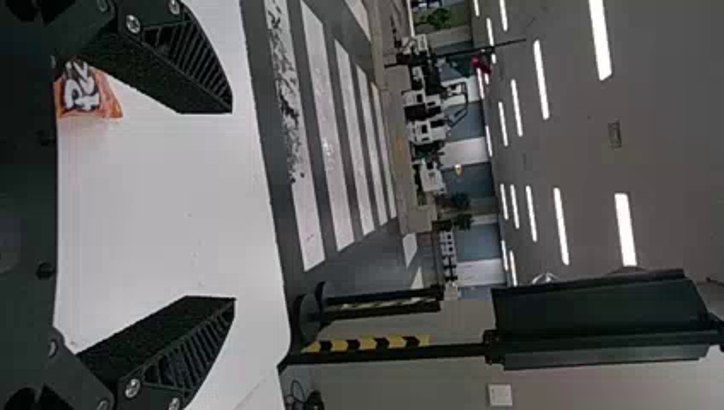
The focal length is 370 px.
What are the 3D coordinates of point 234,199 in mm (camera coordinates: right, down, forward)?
(-206, -7, 573)

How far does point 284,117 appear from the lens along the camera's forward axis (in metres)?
2.591

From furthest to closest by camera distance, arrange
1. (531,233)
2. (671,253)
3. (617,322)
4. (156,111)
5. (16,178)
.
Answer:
(531,233) → (671,253) → (617,322) → (156,111) → (16,178)

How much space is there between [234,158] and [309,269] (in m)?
2.168

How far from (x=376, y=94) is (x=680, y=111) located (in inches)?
170.13

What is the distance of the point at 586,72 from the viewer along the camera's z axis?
13.717ft

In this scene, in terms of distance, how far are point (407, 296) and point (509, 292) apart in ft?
4.056

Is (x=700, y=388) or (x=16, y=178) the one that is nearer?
(x=16, y=178)

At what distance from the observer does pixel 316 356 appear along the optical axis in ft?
5.213

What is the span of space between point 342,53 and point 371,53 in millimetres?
2078

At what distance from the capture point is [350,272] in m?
3.585

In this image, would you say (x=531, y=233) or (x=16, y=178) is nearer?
(x=16, y=178)

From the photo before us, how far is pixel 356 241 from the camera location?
389.3 centimetres

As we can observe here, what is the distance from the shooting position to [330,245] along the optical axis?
3129mm

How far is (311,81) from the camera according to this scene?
3236 mm

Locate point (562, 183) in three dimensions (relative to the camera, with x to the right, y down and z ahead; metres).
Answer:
(3.003, -0.304, 5.694)

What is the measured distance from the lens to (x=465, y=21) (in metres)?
13.954

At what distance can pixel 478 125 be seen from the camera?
14.884m

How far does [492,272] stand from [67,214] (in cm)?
1531.4

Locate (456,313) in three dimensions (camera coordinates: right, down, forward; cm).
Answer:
(65.2, 80.9, 271.8)

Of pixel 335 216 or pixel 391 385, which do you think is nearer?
pixel 391 385

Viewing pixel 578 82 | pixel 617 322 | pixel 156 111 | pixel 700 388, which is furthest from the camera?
pixel 578 82

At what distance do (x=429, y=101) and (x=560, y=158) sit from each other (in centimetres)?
484.6
